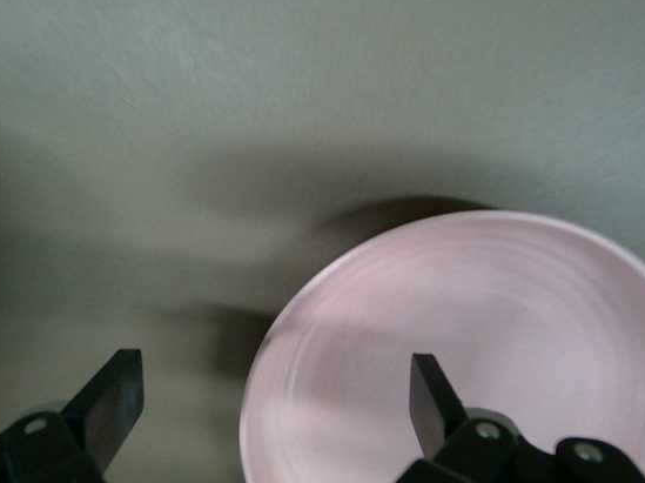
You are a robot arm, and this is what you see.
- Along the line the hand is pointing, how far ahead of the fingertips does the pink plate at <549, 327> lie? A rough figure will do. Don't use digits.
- Four centimetres
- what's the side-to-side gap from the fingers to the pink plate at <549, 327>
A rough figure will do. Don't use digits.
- Twelve centimetres to the right
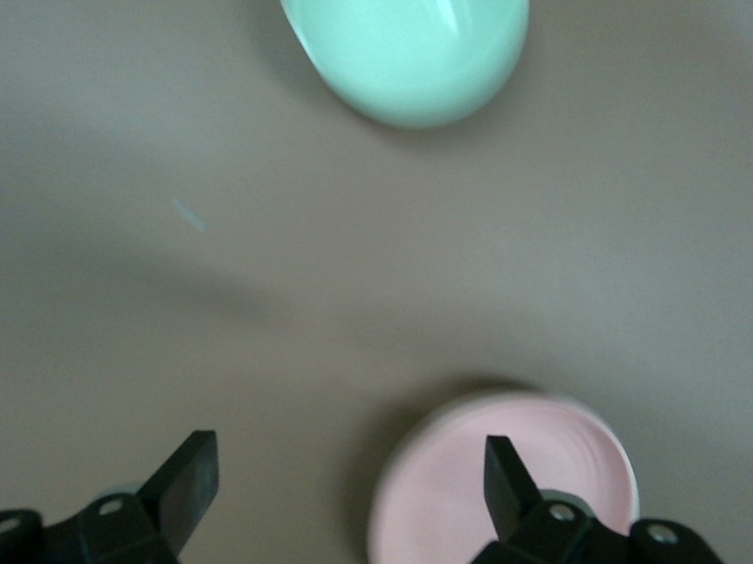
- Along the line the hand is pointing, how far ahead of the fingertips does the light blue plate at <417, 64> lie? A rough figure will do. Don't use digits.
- Fourteen centimetres
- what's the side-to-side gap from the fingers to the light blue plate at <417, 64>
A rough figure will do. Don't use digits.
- Three centimetres to the right
